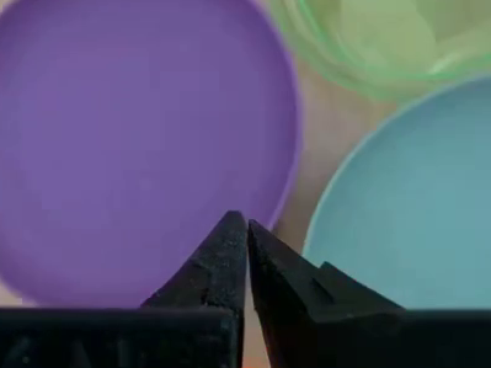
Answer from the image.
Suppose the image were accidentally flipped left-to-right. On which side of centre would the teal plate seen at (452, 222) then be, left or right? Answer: left
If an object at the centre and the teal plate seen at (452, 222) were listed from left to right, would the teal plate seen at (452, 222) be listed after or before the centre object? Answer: after
